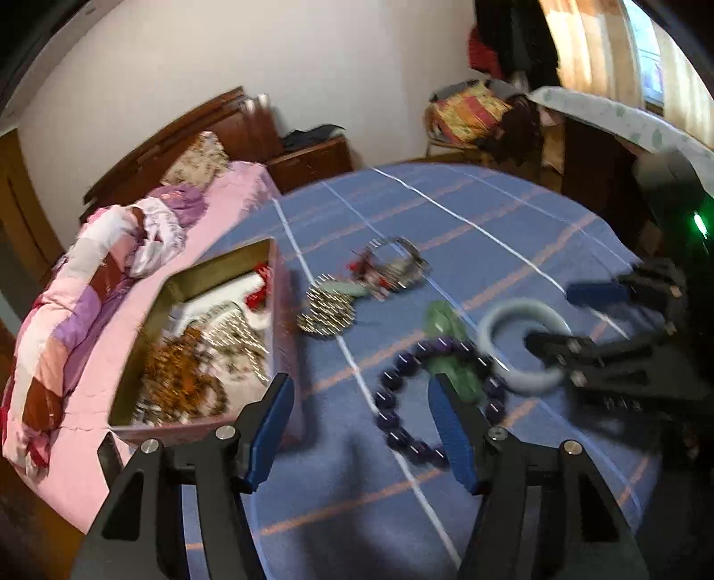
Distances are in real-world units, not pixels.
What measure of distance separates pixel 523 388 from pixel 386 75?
2280mm

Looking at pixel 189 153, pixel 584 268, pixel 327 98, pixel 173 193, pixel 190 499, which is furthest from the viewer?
pixel 327 98

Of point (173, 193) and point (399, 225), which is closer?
point (399, 225)

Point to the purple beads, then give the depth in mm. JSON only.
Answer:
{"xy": [402, 402], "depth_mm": 165}

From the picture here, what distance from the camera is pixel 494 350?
16.0cm

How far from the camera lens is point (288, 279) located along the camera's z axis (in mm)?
256

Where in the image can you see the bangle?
(504,312)

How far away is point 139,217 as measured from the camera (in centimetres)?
84.6

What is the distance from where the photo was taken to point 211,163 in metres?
1.371

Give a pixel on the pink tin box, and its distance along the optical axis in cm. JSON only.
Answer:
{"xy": [192, 339], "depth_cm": 21.5}

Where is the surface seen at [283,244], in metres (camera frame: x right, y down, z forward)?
(-0.097, -0.082, 0.338)

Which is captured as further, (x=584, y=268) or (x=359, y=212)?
(x=359, y=212)

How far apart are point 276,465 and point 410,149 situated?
2.367 m

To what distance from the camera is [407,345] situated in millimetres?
195

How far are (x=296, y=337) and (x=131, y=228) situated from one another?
43.08 inches

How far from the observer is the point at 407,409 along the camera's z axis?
0.161 meters

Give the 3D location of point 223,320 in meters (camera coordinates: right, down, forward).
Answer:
(-0.136, 0.012, 0.252)

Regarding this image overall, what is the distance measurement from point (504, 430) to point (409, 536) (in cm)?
8.6

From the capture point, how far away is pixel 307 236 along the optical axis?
13.31 inches

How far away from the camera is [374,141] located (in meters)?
1.897
